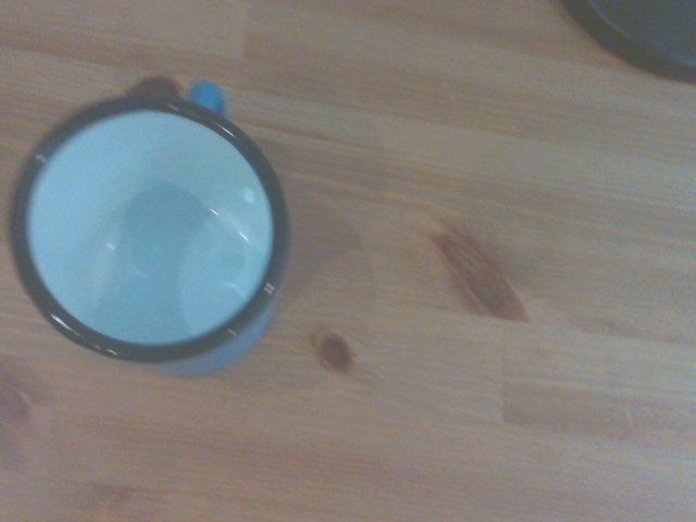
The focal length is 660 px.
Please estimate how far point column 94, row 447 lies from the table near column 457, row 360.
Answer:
The distance is about 16.4 centimeters.
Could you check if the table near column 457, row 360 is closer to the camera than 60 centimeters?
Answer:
Yes.
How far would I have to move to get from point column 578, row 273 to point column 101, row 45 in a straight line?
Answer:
approx 26.1 centimeters
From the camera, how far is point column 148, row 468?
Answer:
Point column 148, row 468 sits about 28.1 centimeters away.
